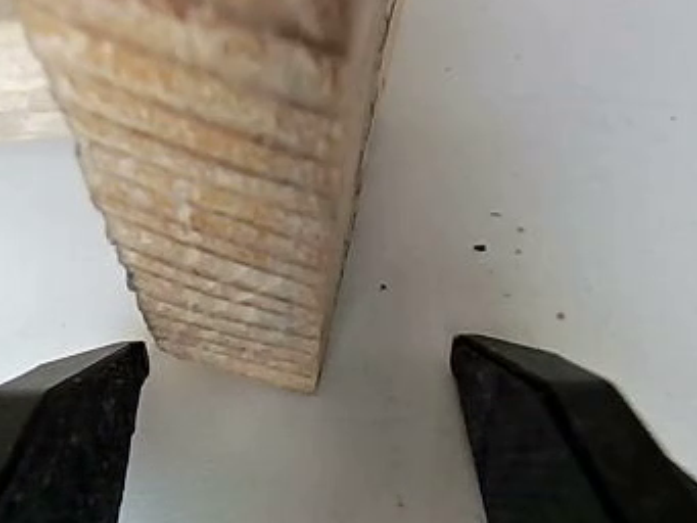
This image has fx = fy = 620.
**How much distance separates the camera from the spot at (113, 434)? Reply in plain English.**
The camera sees the spot at (113, 434) at a depth of 7.5 centimeters.

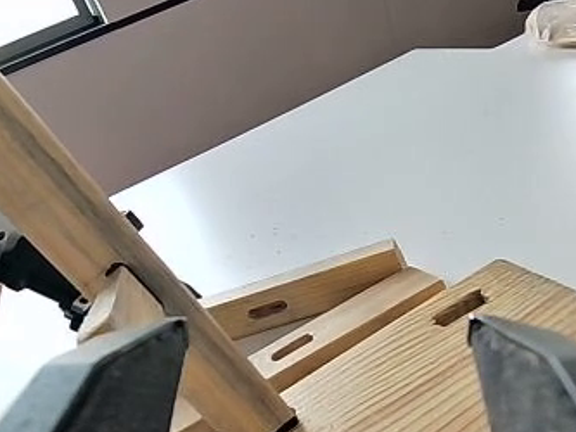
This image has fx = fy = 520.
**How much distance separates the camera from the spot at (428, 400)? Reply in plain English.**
The camera sees the spot at (428, 400) at a depth of 22.1 centimeters.

